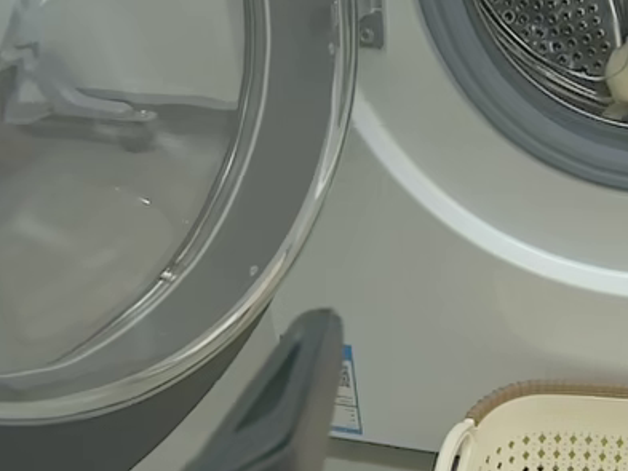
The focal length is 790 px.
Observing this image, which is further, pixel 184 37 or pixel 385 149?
pixel 385 149

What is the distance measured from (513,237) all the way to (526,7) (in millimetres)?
171

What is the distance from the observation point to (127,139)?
372 mm

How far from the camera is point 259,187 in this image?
1.390 feet

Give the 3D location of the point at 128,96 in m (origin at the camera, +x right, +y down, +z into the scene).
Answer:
(-0.078, -0.061, 0.364)

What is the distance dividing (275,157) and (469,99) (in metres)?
0.166

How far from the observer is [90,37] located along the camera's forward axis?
0.338 meters

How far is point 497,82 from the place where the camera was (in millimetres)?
506

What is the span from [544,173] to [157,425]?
29.2 cm

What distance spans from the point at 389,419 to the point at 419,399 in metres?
0.041

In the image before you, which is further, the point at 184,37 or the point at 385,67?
the point at 385,67

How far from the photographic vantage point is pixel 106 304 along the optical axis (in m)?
0.391

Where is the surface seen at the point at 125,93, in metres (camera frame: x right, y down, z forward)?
(-0.079, -0.062, 0.362)

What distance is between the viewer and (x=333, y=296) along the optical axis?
2.069 feet

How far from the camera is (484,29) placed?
0.508m

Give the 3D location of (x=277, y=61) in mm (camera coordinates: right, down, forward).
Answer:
(-18, -91, 418)

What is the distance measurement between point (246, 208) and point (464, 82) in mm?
182

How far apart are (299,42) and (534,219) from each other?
0.239m

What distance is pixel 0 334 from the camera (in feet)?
1.136

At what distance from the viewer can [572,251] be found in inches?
21.63
